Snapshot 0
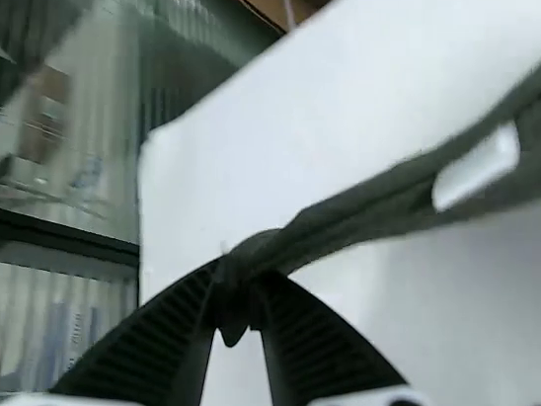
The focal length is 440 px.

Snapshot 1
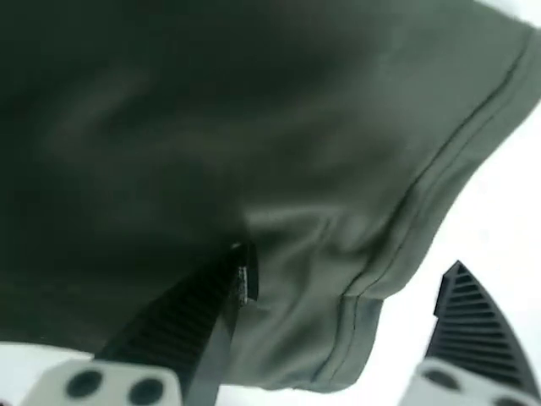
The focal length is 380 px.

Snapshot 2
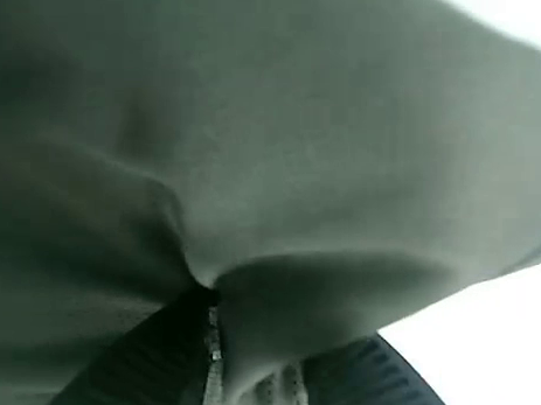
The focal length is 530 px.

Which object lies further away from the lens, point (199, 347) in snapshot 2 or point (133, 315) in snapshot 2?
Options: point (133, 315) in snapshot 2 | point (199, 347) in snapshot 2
point (133, 315) in snapshot 2
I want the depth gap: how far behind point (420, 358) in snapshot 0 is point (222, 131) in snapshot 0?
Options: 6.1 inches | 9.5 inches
9.5 inches
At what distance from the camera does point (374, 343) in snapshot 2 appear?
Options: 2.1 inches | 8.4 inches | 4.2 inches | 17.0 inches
4.2 inches
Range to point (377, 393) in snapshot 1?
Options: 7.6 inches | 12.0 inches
7.6 inches
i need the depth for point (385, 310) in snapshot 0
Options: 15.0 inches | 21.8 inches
15.0 inches
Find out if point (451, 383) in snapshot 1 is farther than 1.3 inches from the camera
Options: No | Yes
Yes
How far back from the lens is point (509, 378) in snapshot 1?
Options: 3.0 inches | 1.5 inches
3.0 inches
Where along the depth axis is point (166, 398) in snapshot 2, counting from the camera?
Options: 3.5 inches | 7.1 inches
3.5 inches
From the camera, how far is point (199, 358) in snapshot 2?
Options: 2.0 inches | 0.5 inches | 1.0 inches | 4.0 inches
4.0 inches
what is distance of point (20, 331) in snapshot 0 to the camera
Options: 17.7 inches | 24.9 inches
24.9 inches
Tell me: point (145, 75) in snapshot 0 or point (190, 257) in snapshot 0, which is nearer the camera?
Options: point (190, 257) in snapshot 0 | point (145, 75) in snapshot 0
point (190, 257) in snapshot 0
